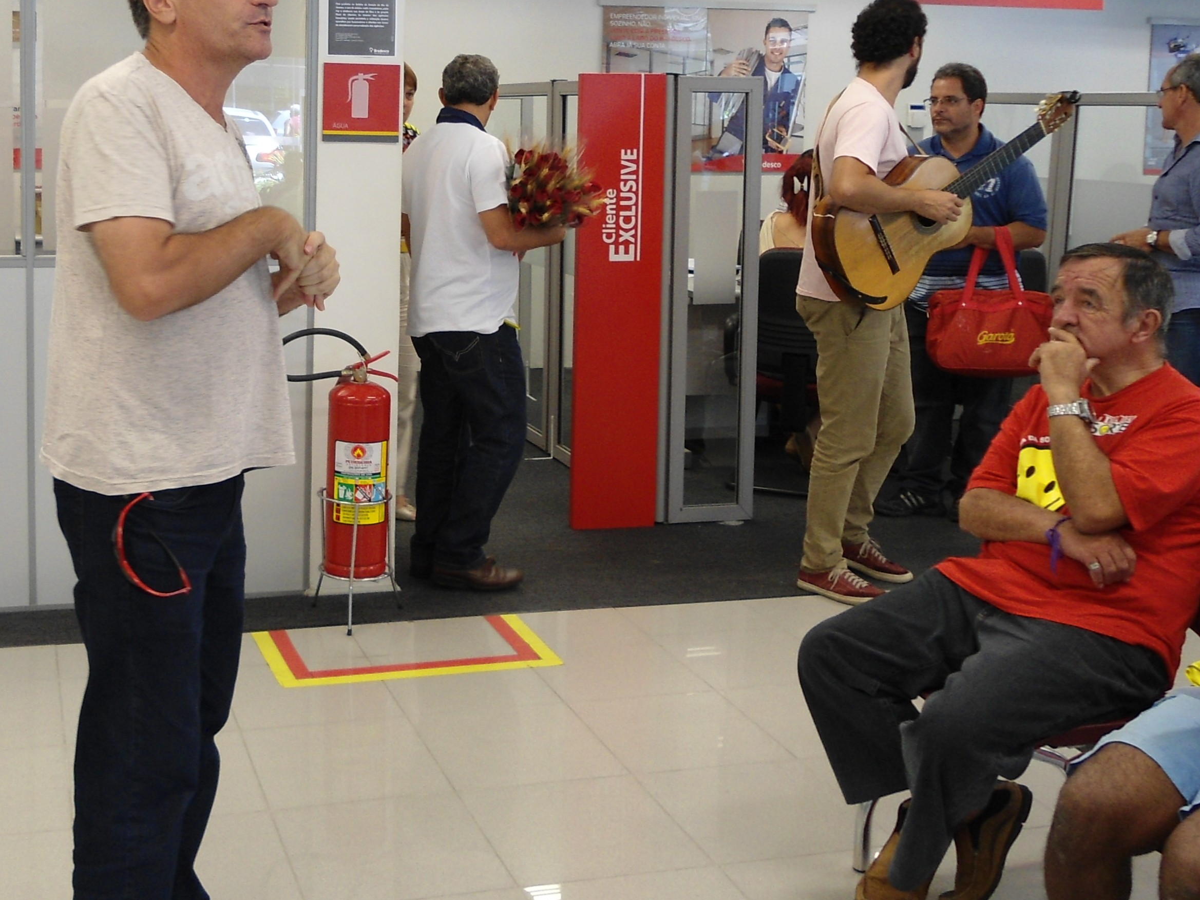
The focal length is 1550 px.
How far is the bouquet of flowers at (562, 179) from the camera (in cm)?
475.8
